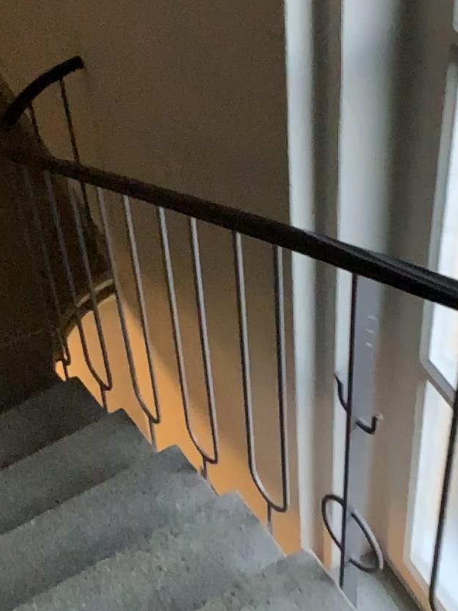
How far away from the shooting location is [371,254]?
2.23m

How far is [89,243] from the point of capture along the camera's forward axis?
367 cm

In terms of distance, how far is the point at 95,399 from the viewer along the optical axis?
3784 millimetres

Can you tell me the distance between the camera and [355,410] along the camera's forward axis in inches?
116

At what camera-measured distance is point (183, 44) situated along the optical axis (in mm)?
2774

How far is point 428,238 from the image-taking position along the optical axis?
2.50 m

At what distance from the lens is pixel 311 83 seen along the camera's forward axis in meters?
2.33

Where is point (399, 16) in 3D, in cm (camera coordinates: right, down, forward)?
(31, -52, 221)

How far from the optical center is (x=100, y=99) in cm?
371

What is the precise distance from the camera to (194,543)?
2.79 meters
